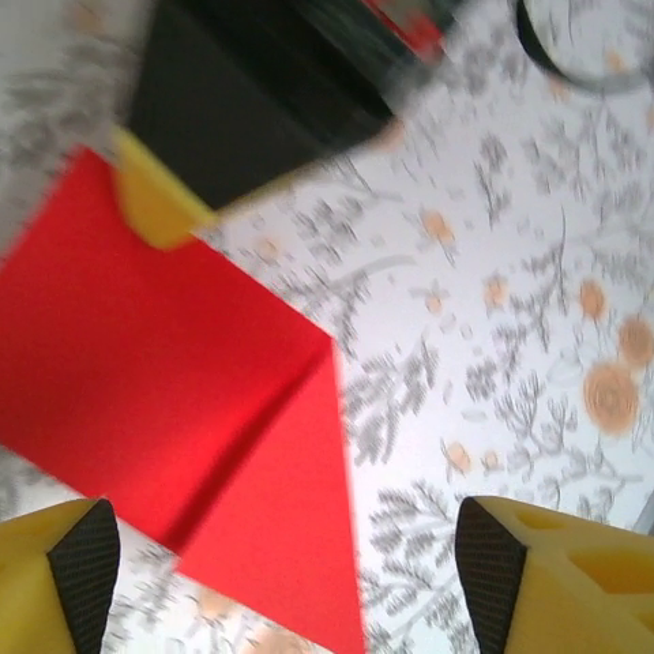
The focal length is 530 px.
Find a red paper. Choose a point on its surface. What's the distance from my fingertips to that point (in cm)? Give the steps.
Where the fingertips would meet: at (287, 522), depth ≈ 9.4 cm
Red paper: at (146, 374), depth ≈ 18.2 cm
Forward = object depth - fingertip depth = 18.2 - 9.4 = 8.8 cm
Right of the fingertips ≈ -4.7 cm
Down from the fingertips ≈ -1.9 cm
Distance = √(forward² + right² + down²) = √(8.8² + (-4.7)² + (-1.9)²) = 10.2 cm
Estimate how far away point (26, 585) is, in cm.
6.3
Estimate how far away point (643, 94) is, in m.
0.346
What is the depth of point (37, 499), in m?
0.196
